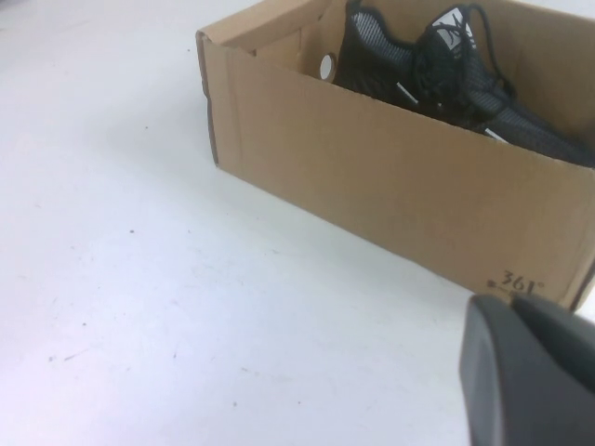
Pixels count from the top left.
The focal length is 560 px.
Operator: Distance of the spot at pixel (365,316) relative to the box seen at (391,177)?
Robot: That's roughly 9.8 cm.
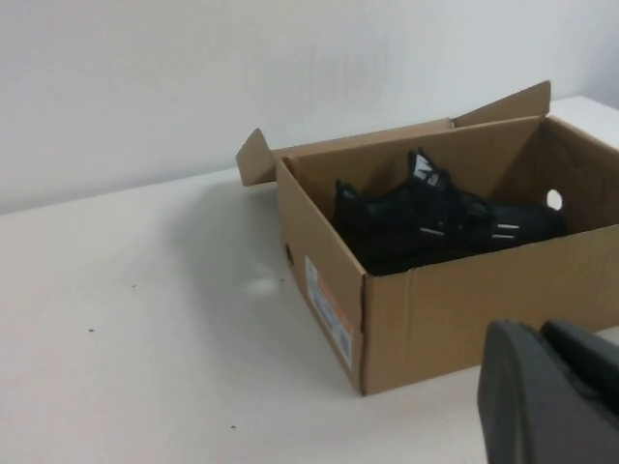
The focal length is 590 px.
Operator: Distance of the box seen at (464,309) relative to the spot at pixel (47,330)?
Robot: That's roughly 38.2 cm.
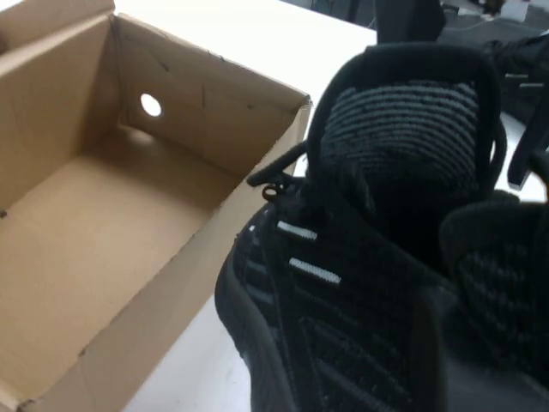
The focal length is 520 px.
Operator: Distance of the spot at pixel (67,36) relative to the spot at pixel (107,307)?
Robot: That's roughly 23.1 cm.
